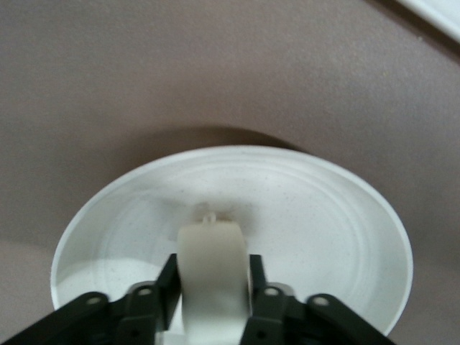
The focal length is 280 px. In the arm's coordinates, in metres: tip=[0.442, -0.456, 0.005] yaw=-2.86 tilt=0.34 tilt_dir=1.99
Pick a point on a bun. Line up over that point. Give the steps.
Bun: at (213, 277)
Going straight down, the gripper lands at: (214, 280)
Error right in the picture: about 0.001 m
Error up in the picture: about 0.027 m
Picture right, in the arm's axes = (cos(yaw), sin(yaw)) = (cos(-2.86), sin(-2.86)) = (-0.961, -0.278)
Picture up, in the arm's axes = (-sin(yaw), cos(yaw)) = (0.278, -0.961)
Move = error right * picture right + error up * picture up = 0.001 * (-0.961, -0.278) + 0.027 * (0.278, -0.961) = (0.007, -0.026) m
New position = tip + move = (0.442, -0.456) + (0.007, -0.026) = (0.449, -0.482) m
Distance to move = sqrt(0.007^2 + (-0.026)^2) = 0.027 m
Lined up to begin with (within 0.02 m)? 0.027 >= 0.02, so no
